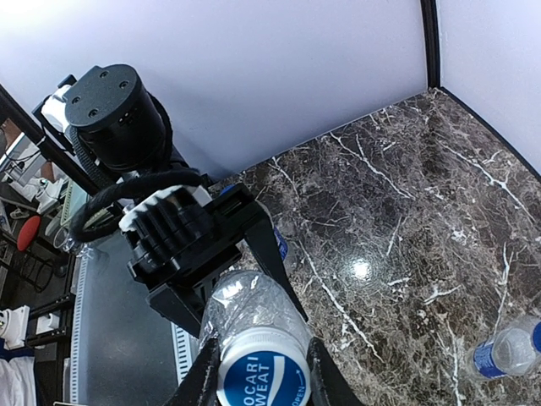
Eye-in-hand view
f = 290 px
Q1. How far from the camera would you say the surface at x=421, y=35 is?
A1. 60.0 cm

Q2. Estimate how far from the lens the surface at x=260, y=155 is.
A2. 77.8 cm

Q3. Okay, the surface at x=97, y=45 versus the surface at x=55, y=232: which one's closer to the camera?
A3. the surface at x=97, y=45

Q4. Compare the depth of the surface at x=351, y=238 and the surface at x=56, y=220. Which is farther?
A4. the surface at x=56, y=220

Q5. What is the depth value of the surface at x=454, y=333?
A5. 35.3 cm

